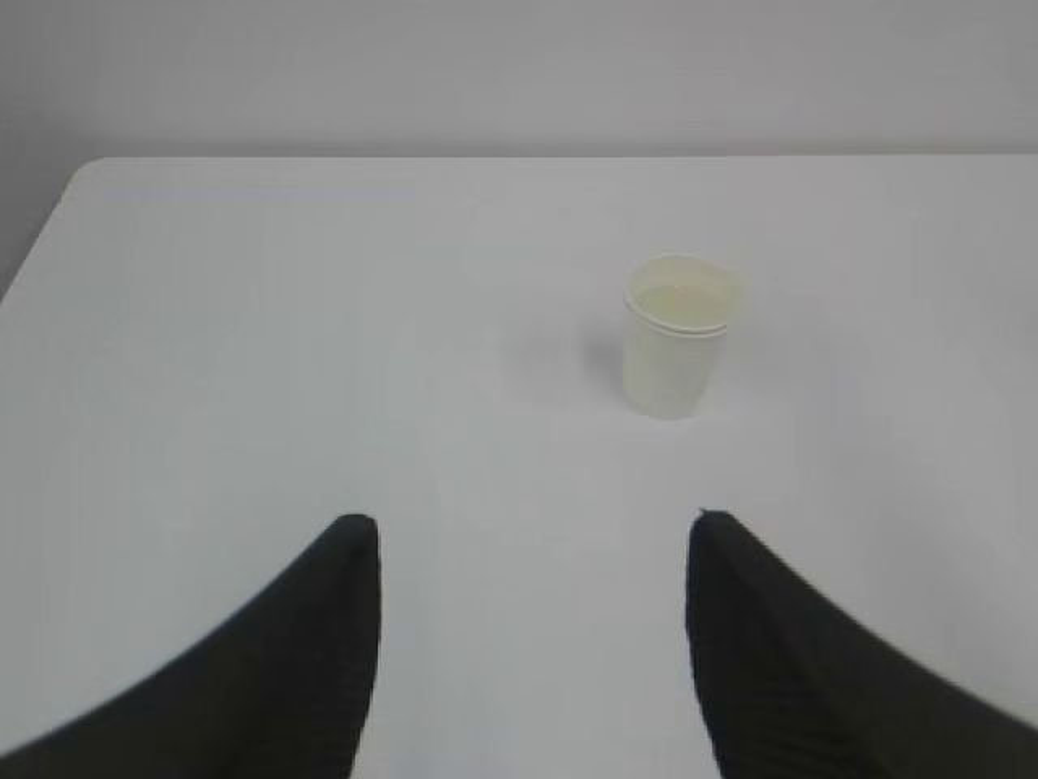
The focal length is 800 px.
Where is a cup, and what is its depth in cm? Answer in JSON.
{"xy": [677, 336], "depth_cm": 45.0}
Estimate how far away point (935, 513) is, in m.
0.456
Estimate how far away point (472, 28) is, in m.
0.653
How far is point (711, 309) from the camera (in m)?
0.486
